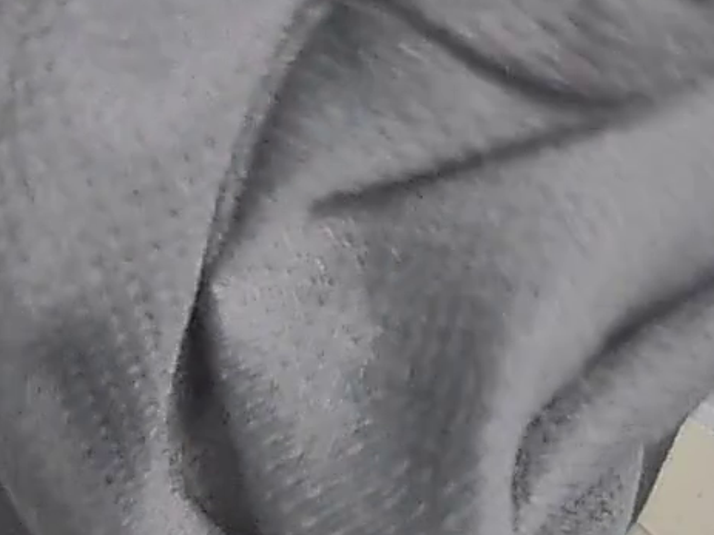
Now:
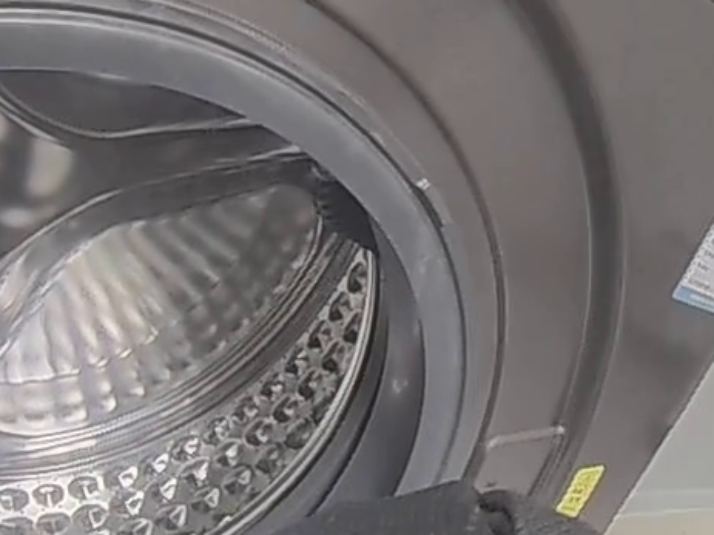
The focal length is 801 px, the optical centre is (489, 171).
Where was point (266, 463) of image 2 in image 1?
hidden
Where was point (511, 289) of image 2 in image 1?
hidden
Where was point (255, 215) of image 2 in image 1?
hidden
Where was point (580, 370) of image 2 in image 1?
hidden
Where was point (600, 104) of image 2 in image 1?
out of view
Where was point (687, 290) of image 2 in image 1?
hidden
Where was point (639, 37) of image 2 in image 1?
out of view
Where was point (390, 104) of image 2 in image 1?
out of view
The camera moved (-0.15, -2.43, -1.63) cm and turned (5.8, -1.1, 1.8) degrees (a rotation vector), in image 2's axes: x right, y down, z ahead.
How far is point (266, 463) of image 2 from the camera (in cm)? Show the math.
In image 1: hidden, so can't triangulate
Depth by eye ≈ 40.8 cm
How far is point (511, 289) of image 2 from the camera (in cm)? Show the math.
In image 1: hidden, so can't triangulate
Depth by eye ≈ 31.6 cm
